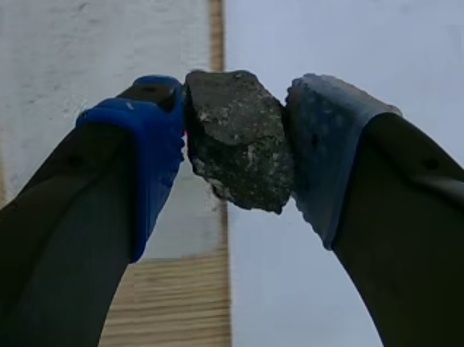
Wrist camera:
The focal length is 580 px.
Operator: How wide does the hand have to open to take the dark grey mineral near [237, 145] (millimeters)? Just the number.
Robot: 22
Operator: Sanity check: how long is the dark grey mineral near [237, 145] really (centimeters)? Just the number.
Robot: 3.1
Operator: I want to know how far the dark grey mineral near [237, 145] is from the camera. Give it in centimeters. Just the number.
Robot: 12.1
